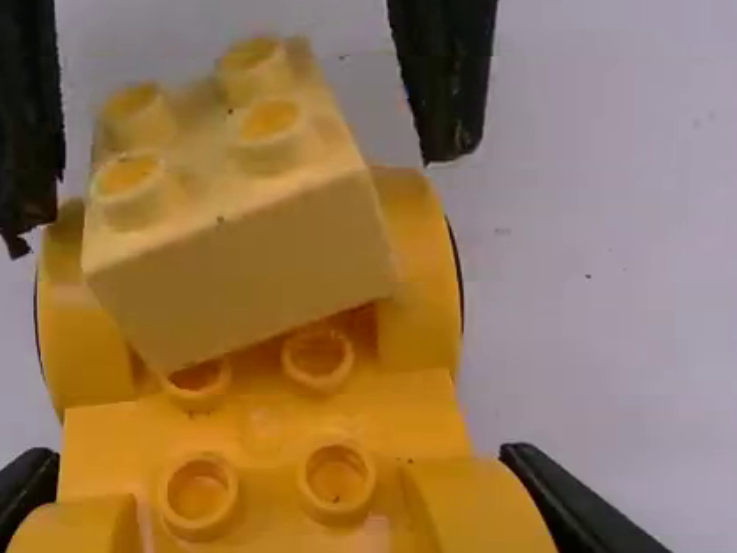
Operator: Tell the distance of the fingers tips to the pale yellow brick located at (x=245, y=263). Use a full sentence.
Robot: The pale yellow brick located at (x=245, y=263) lies roughly 1.4 in from the fingertips.
